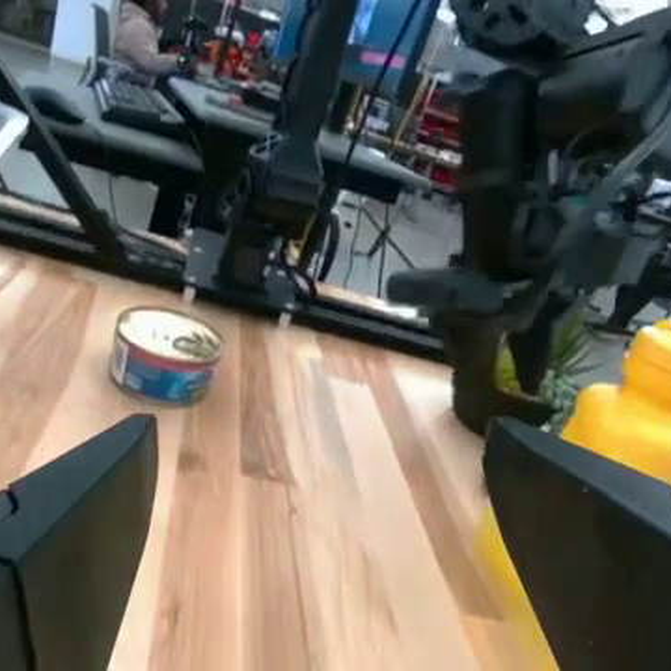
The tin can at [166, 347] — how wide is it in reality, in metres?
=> 0.08 metres
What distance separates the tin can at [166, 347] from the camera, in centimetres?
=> 45 centimetres
